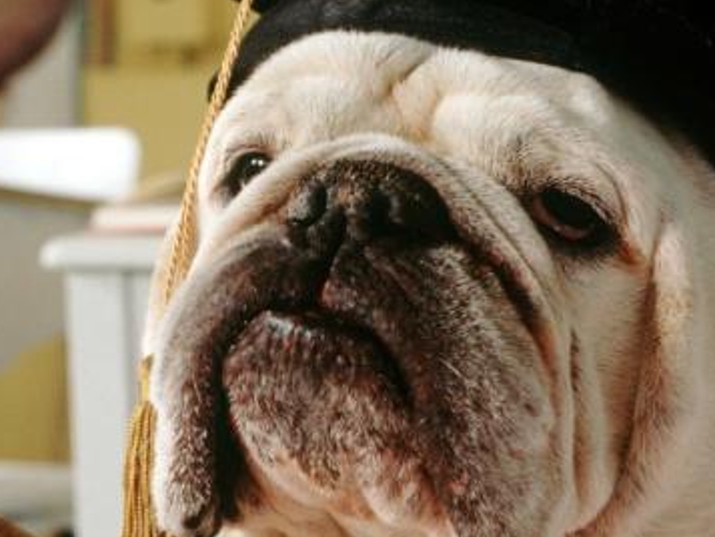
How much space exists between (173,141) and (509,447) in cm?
336

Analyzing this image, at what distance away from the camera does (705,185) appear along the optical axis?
687 mm

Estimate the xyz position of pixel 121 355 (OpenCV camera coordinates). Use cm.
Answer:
(-22, 8, 158)

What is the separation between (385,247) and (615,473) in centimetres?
13

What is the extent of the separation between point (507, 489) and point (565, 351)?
6 cm

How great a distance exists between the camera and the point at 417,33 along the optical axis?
2.26ft

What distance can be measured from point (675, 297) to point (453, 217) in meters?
0.09

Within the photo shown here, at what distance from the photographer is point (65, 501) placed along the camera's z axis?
2.34 metres

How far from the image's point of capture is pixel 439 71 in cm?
68

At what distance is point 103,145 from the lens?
9.22ft

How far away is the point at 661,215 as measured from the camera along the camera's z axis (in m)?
0.66

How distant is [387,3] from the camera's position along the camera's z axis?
70 centimetres

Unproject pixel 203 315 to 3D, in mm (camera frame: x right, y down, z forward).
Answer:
(-60, 19, 668)

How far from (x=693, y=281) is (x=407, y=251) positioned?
12cm

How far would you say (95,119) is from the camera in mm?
4026

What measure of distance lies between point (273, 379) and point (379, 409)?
4 cm

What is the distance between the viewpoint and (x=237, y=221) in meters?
0.69

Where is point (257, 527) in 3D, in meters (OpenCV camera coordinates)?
(-0.04, 0.11, 0.70)
